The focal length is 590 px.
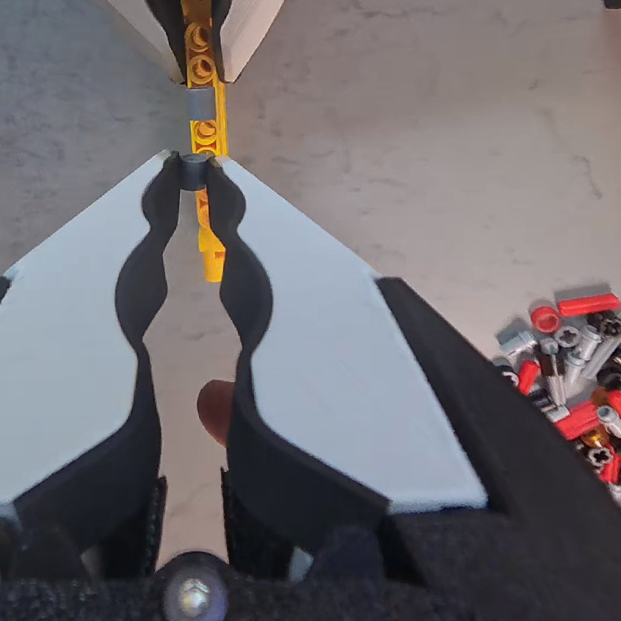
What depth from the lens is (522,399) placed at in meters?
0.084

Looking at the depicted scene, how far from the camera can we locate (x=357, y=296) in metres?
0.095

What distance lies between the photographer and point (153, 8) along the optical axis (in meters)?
0.117

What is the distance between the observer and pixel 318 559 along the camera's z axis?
6.4 centimetres

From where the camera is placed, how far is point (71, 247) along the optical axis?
9.5 centimetres

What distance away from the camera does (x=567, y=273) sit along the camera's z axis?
199 mm

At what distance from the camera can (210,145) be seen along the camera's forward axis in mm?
149

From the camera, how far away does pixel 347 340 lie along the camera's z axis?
0.286 ft
